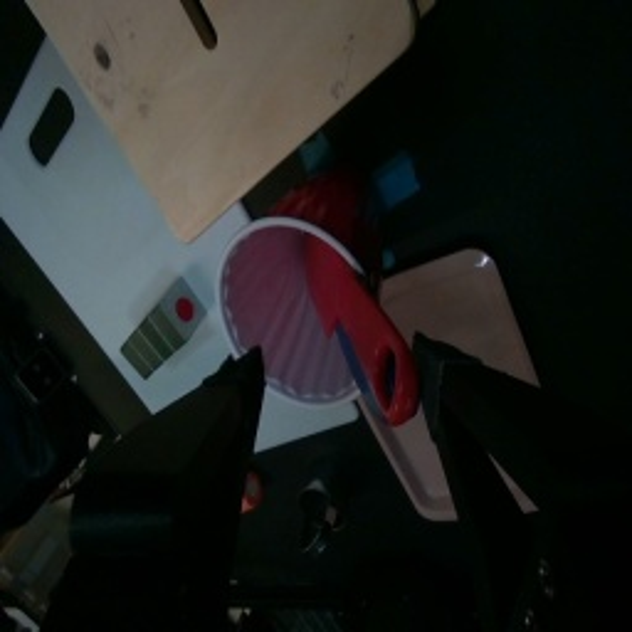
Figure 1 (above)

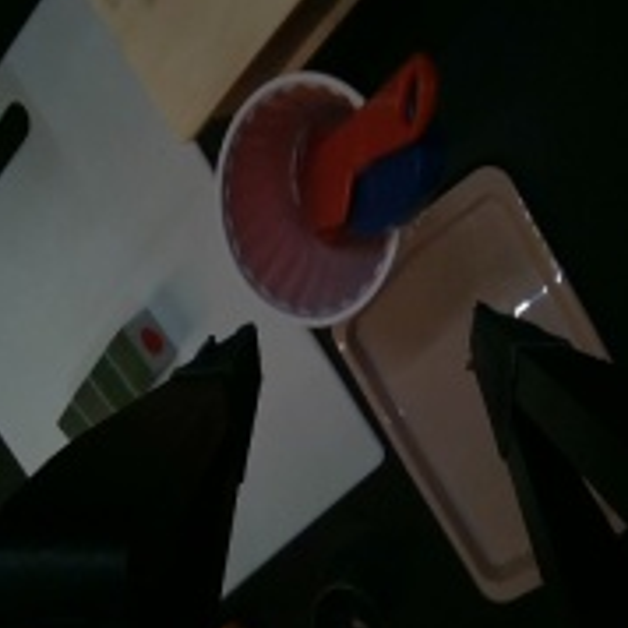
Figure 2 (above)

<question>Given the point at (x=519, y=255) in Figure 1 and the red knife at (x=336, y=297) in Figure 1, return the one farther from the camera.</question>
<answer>the point at (x=519, y=255) in Figure 1</answer>
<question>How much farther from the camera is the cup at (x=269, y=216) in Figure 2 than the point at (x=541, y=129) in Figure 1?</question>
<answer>0.114 meters</answer>
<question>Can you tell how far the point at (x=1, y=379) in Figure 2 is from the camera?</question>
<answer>about 0.472 meters</answer>
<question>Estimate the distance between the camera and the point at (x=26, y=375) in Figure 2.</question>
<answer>about 0.466 meters</answer>
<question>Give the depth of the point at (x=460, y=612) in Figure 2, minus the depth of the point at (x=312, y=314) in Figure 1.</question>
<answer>0.148 meters</answer>
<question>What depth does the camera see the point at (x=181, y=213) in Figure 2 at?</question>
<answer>about 0.405 meters</answer>
